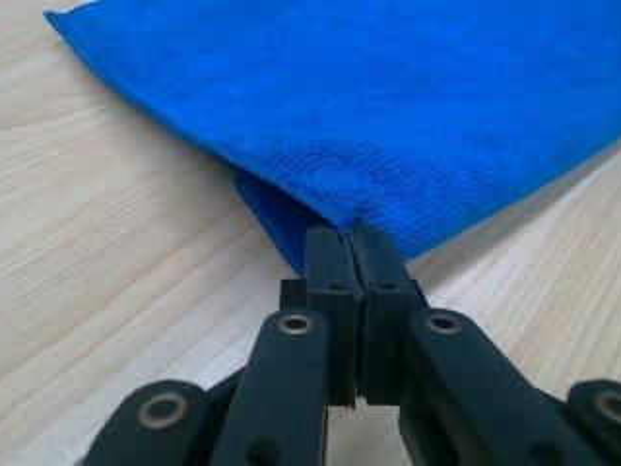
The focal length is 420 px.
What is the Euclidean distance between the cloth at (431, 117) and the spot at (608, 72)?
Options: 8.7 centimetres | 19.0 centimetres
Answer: 8.7 centimetres
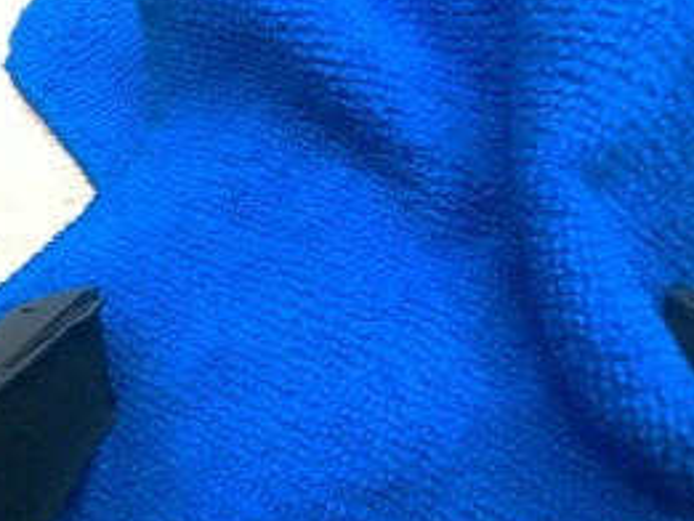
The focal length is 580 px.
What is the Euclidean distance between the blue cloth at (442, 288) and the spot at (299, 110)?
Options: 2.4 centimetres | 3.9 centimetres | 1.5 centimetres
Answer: 3.9 centimetres
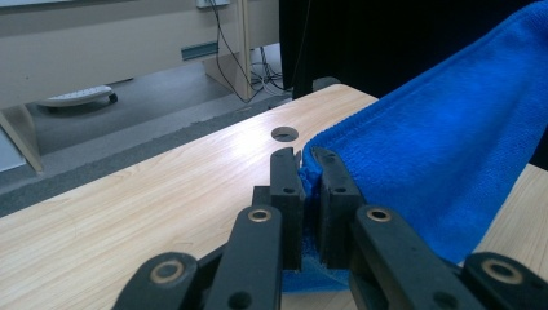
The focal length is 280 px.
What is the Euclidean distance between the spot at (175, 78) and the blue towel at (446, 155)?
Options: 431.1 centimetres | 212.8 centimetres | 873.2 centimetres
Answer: 212.8 centimetres
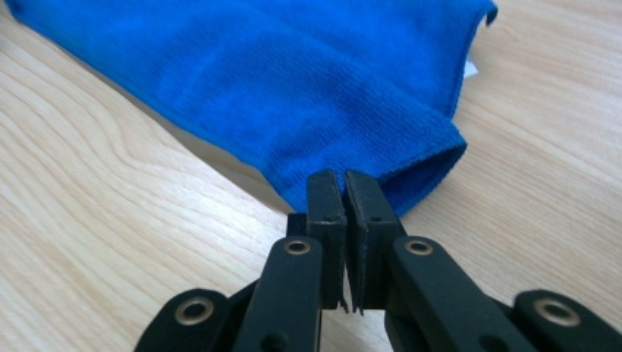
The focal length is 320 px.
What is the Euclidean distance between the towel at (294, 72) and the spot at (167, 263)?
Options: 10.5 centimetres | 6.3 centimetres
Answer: 10.5 centimetres
